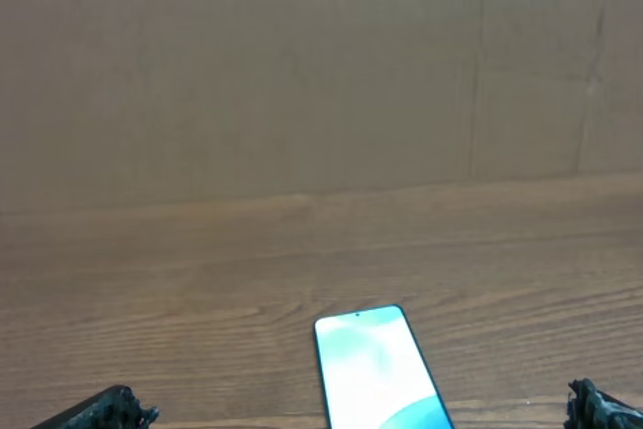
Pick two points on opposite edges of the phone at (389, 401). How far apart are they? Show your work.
True size ~ 7.3 cm
Edges: (326, 412), (437, 393)
Size in the image = sqrt((437 - 326)**2 + (412 - 393)**2) = 113 px
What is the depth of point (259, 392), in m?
0.322
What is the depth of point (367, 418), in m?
0.284
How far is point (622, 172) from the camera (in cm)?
61.4
